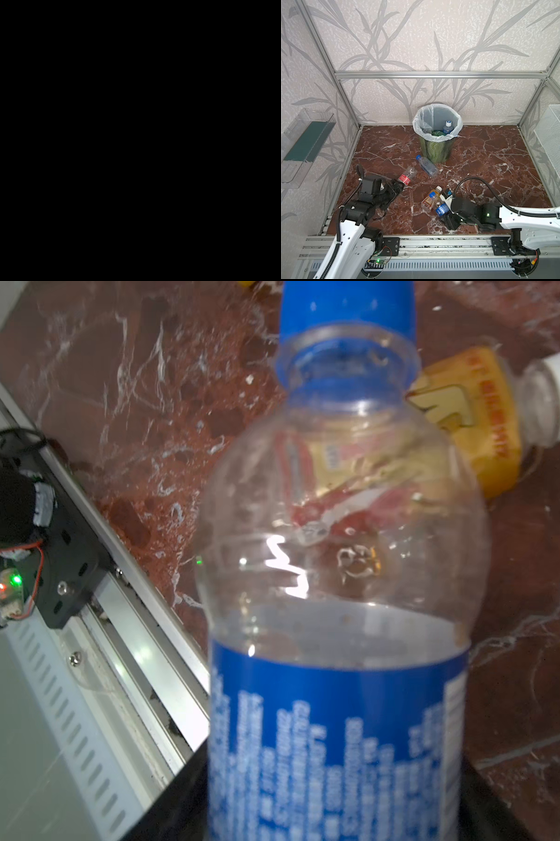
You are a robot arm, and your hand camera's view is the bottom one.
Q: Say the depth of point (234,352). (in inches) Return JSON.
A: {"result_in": 9.4}
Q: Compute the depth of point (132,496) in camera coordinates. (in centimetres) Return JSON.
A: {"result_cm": 26.6}
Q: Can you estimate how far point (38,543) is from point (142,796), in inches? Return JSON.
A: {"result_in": 7.8}
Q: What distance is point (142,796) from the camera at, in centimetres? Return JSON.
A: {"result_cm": 21.1}
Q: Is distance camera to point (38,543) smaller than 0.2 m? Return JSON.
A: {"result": false}
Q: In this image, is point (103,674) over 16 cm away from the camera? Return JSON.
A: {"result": true}
